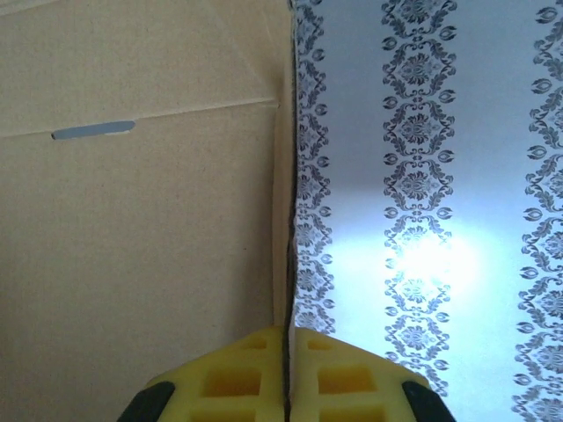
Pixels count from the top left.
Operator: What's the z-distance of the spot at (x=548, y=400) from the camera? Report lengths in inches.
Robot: 14.1 in
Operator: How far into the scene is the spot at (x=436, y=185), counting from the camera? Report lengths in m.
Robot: 0.365 m
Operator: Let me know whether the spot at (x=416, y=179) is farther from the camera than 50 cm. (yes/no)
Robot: no
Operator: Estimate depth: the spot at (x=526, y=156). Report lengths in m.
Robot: 0.327 m
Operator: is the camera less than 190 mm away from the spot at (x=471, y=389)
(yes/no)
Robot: no
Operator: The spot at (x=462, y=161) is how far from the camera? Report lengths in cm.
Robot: 35.1 cm
